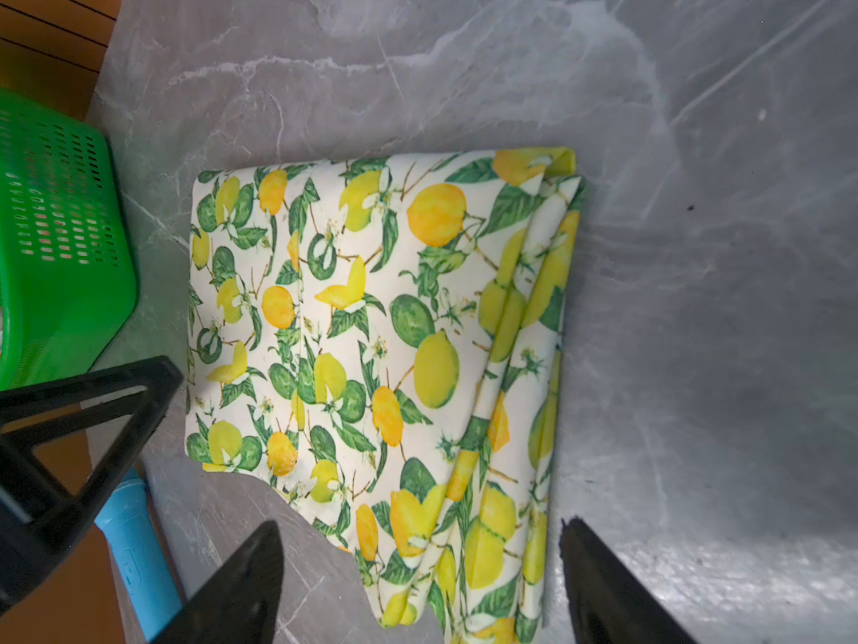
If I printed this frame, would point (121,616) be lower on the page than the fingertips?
Yes.
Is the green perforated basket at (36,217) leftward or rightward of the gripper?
Left.
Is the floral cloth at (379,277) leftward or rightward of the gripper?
Left.
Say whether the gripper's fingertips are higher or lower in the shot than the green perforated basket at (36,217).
Lower.
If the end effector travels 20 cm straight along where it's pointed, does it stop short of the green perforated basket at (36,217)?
Yes.
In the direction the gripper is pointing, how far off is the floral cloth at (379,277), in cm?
8.4 cm.
